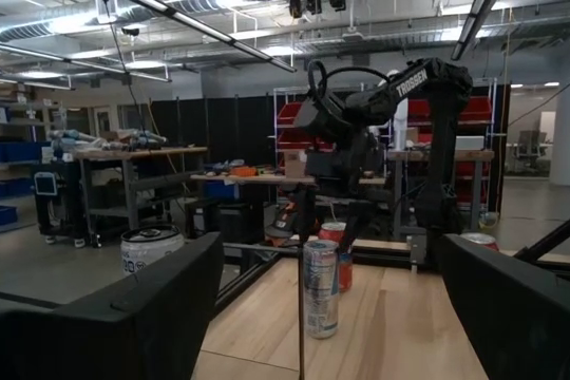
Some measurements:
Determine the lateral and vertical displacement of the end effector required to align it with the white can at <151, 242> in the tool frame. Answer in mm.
156 millimeters left, 94 millimeters down
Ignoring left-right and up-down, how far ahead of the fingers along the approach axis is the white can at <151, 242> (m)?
0.182 meters
